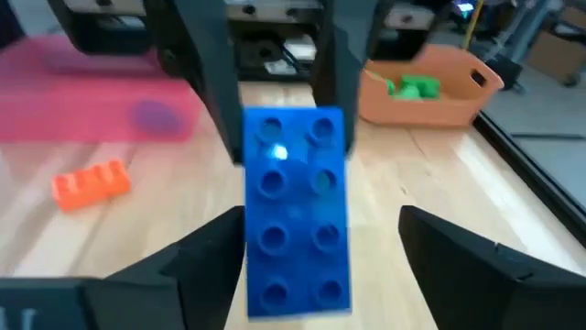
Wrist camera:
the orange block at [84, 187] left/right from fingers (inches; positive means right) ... -8.5
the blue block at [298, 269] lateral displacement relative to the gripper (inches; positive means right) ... -0.4
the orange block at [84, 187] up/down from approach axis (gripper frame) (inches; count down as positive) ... 2.5
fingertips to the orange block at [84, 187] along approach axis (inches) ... 6.4
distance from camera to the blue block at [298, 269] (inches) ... 3.5
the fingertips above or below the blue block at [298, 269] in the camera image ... above
